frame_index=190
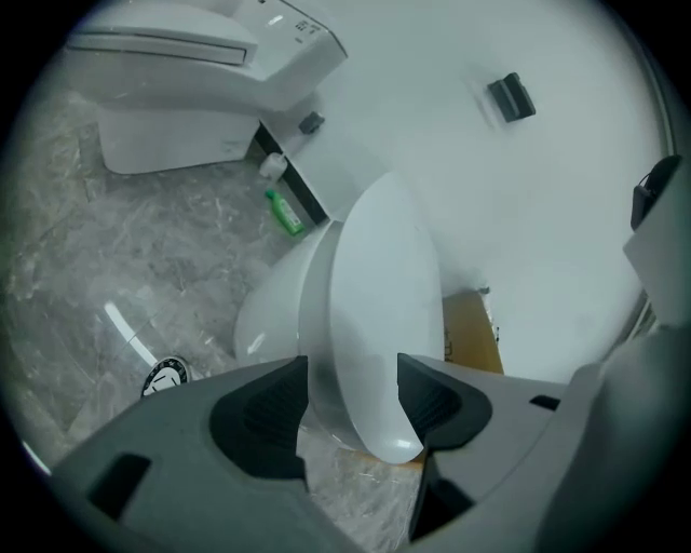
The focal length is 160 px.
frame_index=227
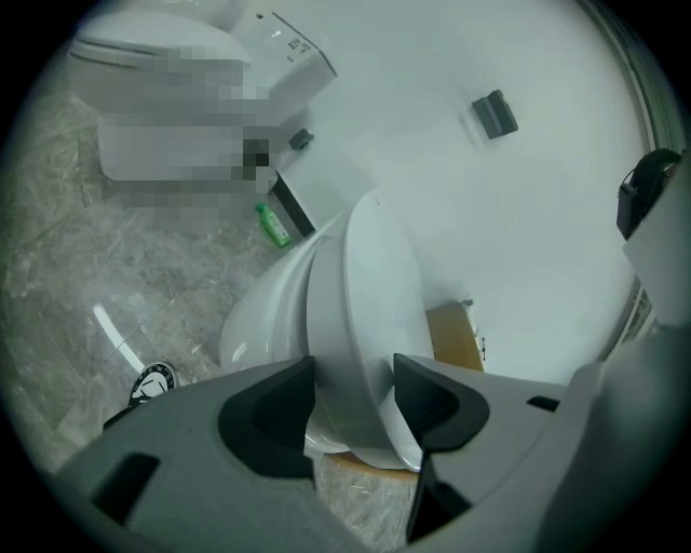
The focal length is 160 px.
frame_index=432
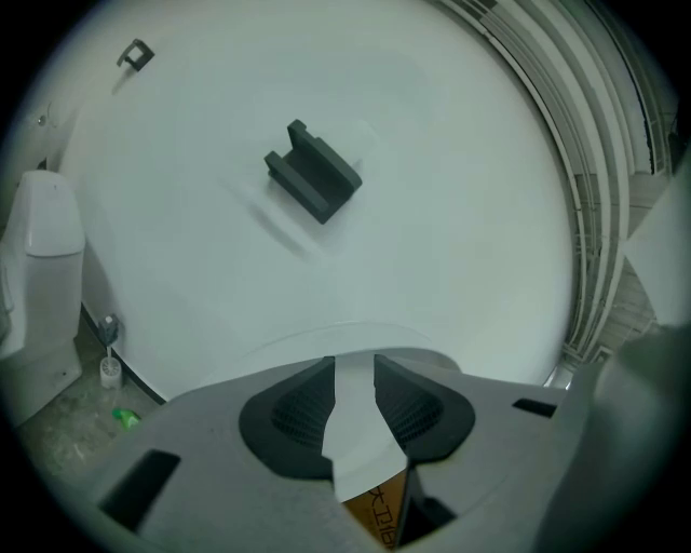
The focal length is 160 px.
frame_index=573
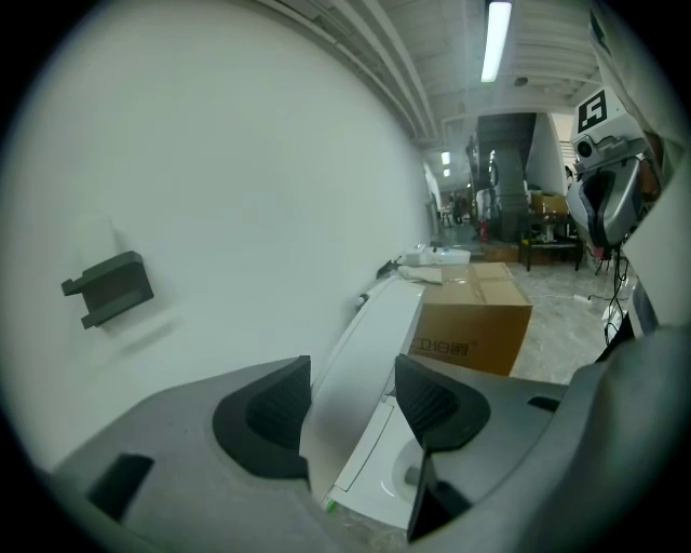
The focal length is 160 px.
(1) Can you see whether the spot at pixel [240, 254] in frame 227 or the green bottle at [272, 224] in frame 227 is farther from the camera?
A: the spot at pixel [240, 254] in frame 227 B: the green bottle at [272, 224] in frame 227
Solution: B
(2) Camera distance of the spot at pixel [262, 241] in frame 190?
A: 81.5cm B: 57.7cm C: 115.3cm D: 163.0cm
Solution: B
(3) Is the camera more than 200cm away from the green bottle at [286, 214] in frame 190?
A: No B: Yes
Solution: A
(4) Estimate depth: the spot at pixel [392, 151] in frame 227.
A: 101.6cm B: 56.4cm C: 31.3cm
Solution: B
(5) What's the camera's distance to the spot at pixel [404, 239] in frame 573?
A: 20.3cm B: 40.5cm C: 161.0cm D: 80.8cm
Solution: C
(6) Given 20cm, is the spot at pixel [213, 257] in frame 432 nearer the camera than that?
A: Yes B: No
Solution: B
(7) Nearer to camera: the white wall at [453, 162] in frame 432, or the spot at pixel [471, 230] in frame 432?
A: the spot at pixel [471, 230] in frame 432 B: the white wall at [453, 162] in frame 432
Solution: B
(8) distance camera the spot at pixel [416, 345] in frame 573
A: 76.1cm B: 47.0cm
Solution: A
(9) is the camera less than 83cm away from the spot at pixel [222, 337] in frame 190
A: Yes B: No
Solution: A
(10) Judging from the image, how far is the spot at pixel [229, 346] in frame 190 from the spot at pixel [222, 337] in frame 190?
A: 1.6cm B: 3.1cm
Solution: B
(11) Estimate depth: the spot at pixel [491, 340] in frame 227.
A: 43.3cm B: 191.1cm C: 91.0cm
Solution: C
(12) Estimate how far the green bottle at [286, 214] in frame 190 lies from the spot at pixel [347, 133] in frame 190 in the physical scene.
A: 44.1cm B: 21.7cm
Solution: A
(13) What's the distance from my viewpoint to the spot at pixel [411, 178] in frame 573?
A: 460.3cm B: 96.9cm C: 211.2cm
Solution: C
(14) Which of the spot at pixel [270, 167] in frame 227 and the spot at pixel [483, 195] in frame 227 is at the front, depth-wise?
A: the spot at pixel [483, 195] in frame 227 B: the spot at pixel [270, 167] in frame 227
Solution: A
